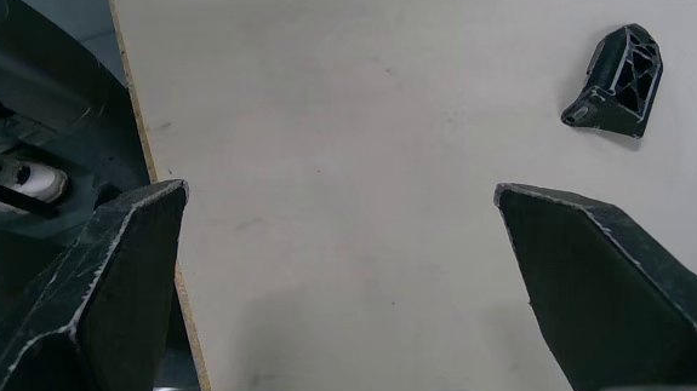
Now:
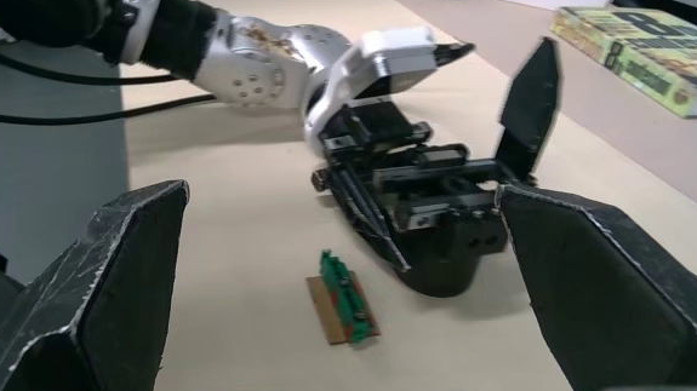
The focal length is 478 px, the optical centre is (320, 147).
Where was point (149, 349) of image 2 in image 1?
on the gripper
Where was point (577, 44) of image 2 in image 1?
out of view
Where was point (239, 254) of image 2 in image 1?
out of view
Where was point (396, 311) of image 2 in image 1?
out of view
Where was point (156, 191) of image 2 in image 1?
on the gripper
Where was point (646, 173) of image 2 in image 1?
out of view
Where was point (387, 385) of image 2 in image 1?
out of view
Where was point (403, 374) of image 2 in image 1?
out of view
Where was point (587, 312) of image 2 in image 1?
on the gripper
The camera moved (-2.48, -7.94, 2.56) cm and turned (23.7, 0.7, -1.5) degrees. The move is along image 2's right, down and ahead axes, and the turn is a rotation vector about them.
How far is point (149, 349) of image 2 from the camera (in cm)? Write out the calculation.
Match in image 1: it moves with the camera, so can't triangulate
Estimated depth ≈ 7.7 cm
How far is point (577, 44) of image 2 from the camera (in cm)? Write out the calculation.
Match in image 1: out of view, so can't triangulate
Estimated depth ≈ 59.2 cm
